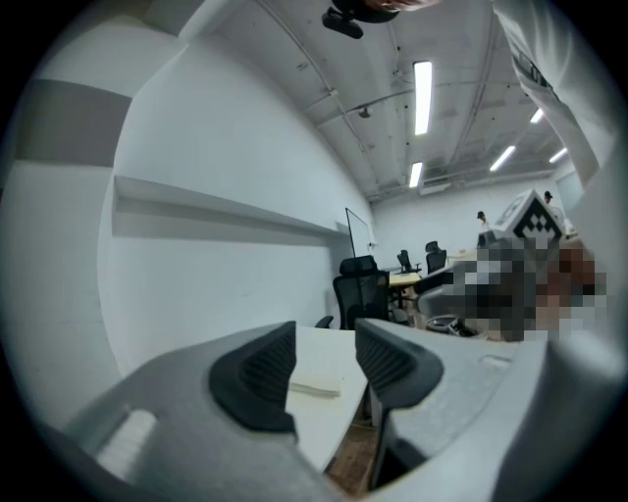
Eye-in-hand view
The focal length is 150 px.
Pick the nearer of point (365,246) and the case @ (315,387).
The case @ (315,387) is nearer.
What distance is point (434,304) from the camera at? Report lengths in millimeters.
The camera is 127 mm from point (434,304).
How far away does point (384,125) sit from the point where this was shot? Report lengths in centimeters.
Roughly 184.7 cm.
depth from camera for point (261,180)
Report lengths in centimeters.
72.5 cm from the camera.
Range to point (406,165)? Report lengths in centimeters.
Looks like 291.3 cm.
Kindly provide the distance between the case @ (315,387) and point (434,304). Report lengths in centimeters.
~41.6 cm
